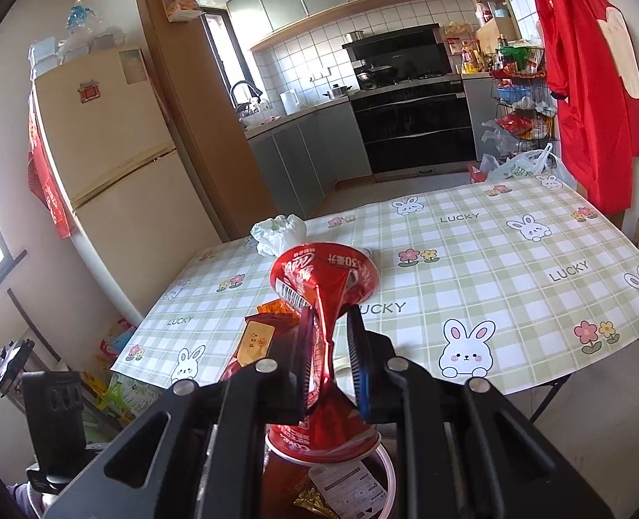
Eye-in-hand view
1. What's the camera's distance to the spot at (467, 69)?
1.39 m
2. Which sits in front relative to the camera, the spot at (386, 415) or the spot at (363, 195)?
The spot at (386, 415)
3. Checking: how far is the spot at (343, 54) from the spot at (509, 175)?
1.99 m
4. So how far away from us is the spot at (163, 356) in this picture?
0.49 m
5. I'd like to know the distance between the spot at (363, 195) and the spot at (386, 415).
2.10 m
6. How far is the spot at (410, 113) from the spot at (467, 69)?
0.62 m
